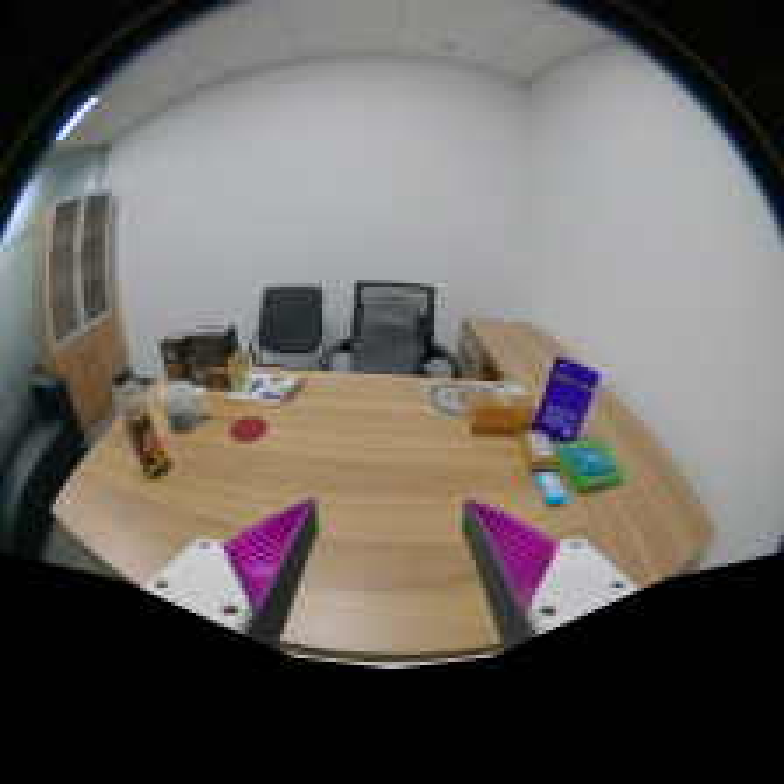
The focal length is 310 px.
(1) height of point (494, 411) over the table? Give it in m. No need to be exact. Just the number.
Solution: 0.06
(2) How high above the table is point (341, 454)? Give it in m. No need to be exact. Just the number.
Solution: 0.00
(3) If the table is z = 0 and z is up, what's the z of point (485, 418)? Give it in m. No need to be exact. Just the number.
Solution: 0.05
